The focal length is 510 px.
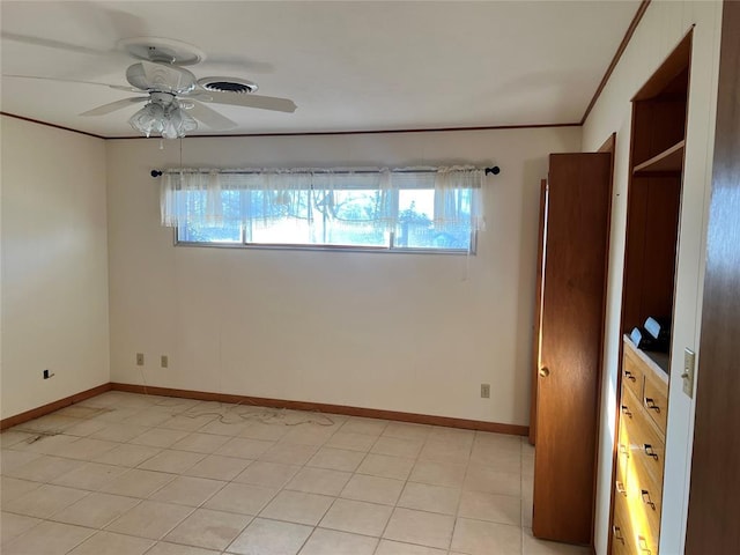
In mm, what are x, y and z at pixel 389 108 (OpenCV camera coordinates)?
(124, -1099, 3287)

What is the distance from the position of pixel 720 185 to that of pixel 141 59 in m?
2.45

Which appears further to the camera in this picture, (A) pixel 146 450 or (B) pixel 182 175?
(B) pixel 182 175

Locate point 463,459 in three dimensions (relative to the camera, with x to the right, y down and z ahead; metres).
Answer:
(0.64, 1.25, 3.48)

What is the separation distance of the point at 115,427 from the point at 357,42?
3.41 m

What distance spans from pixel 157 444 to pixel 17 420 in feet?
4.06

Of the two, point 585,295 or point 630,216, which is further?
point 585,295

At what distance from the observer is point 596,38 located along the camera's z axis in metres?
2.11

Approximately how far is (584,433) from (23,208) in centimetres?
421

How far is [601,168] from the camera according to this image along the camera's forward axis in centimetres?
234

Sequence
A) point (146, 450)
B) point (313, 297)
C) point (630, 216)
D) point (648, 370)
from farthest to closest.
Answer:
point (313, 297) → point (146, 450) → point (630, 216) → point (648, 370)

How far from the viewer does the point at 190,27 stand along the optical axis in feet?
6.66

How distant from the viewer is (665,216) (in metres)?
1.88

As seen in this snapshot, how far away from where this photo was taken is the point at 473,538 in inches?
101

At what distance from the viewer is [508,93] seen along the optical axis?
2.92 m

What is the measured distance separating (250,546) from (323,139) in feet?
9.80

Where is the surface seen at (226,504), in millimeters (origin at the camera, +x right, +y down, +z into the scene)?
(-809, 1276, 2848)

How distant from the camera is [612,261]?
88.2 inches

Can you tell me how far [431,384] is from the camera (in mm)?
4066

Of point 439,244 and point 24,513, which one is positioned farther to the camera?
point 439,244

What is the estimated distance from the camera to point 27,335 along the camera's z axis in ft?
13.0

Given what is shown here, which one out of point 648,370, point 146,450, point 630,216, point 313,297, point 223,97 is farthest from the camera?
point 313,297

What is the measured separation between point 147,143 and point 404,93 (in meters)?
2.73
